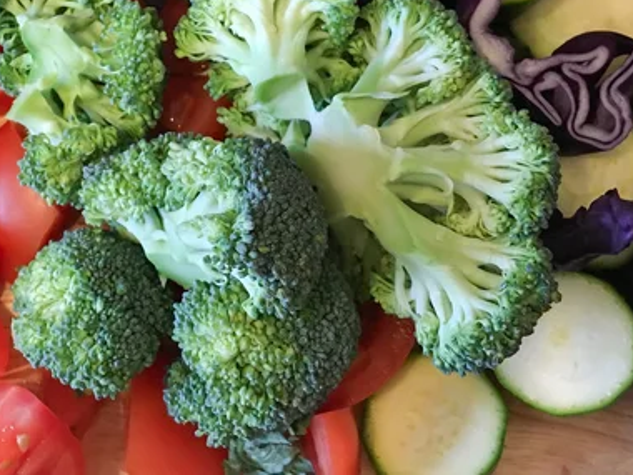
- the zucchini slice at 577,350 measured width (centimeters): 4.1
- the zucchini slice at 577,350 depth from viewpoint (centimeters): 41.1
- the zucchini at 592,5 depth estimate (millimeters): 427
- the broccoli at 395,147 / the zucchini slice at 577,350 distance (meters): 0.090
